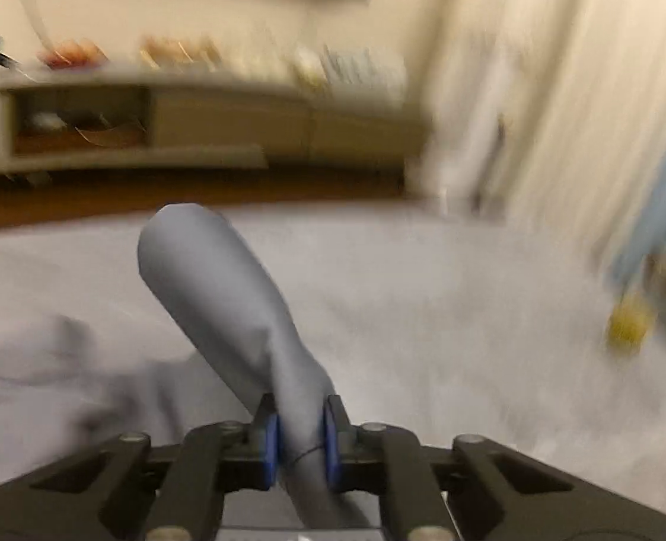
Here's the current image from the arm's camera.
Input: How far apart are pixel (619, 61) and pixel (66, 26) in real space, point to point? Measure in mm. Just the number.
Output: 2081
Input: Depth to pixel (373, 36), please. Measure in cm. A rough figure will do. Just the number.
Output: 175
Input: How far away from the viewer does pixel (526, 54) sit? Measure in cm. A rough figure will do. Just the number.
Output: 160
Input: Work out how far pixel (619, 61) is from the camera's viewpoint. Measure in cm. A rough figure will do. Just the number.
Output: 138
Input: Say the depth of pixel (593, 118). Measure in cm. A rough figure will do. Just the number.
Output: 155
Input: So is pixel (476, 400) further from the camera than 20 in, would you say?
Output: nope
